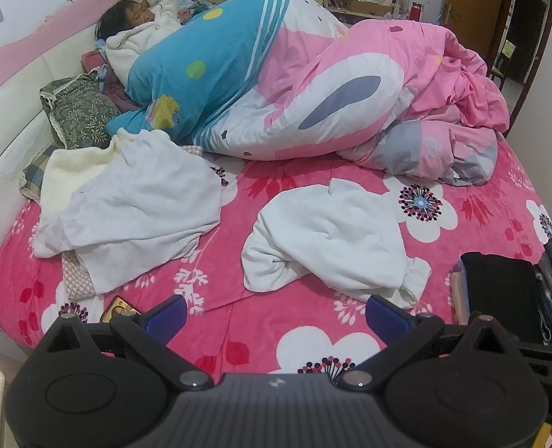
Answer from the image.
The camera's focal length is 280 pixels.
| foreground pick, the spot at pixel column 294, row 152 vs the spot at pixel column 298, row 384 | The spot at pixel column 298, row 384 |
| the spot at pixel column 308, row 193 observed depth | 59 centimetres |
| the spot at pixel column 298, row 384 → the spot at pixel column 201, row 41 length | 73 centimetres |
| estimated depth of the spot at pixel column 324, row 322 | 49 centimetres |
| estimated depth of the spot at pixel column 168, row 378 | 6 centimetres |
